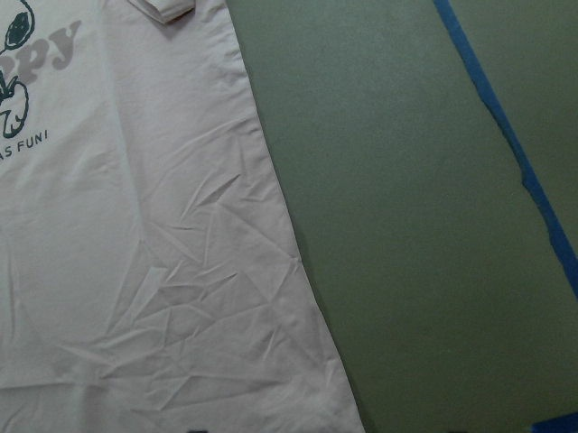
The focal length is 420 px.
Q1. Along the viewing direction, how far away is point <163, 78>?
A1. 35.7 cm

Q2. Given 80 cm, is point <136, 165> nearer the camera than that?
A2. yes

Q3. What is the depth value of point <219, 347>?
A3. 29.4 cm

Q4. Give the depth of point <137, 409> relative to the camera.
A4. 29.7 cm

Q5. Compute the depth of point <302, 166> in camera coordinates.
A5. 31.2 cm

